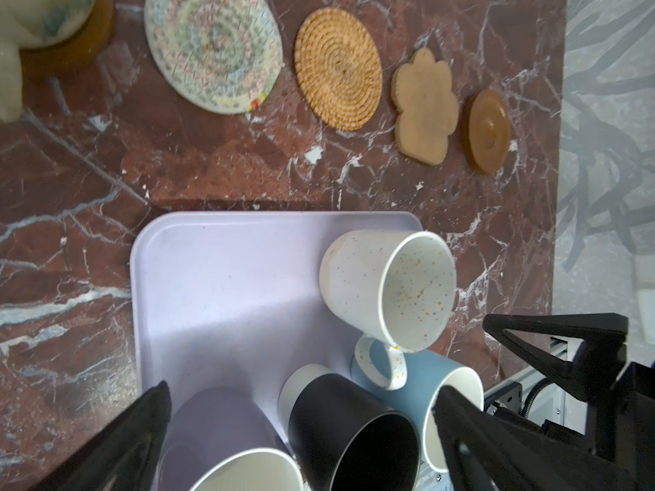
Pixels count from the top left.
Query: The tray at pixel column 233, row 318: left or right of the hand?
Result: left
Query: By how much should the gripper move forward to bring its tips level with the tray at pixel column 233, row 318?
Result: 0.129 meters
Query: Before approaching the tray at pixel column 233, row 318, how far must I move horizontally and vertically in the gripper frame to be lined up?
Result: 0.058 meters left, 0.075 meters down
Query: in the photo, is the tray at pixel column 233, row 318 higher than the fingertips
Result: yes
